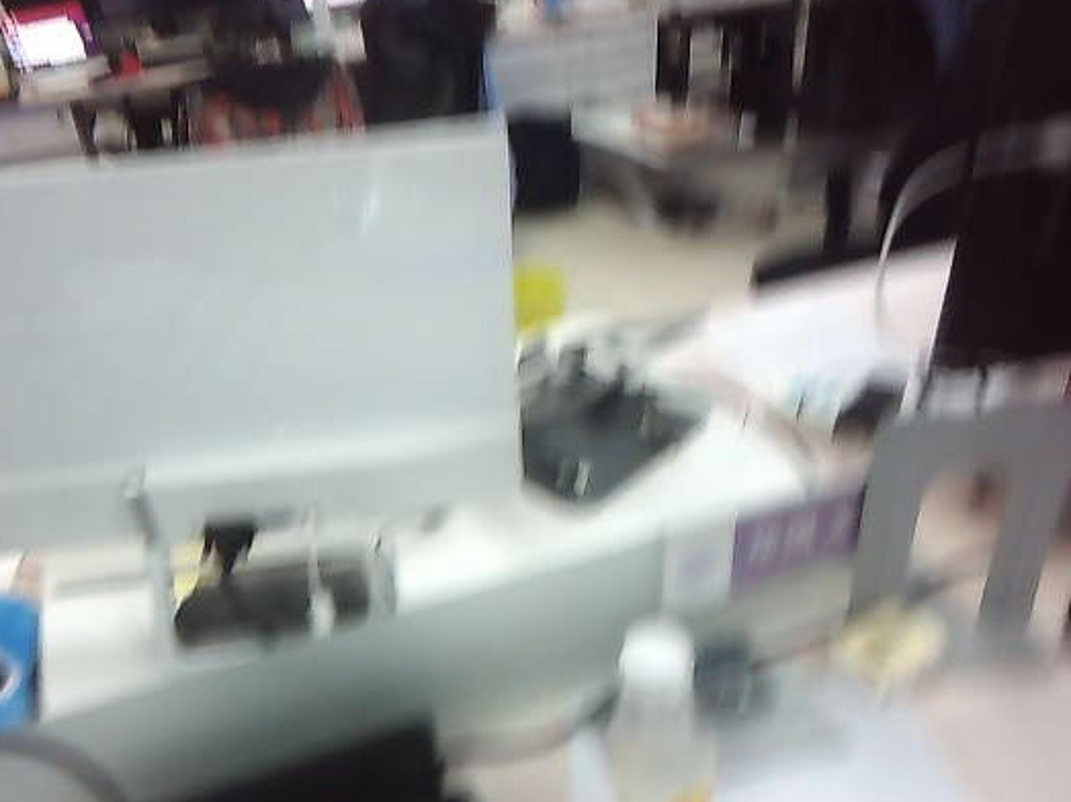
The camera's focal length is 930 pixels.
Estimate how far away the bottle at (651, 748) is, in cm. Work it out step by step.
True span ≈ 6.1 cm
Edges: (611, 753), (711, 742)
Apparent span = √((711 - 611)² + (753 - 742)²) = 101 px
Depth = focal length × true span / apparent span = 930 × 6.1 / 101 = 56.2 cm
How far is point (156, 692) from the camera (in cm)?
61.5
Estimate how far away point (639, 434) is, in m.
0.99
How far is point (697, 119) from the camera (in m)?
3.78
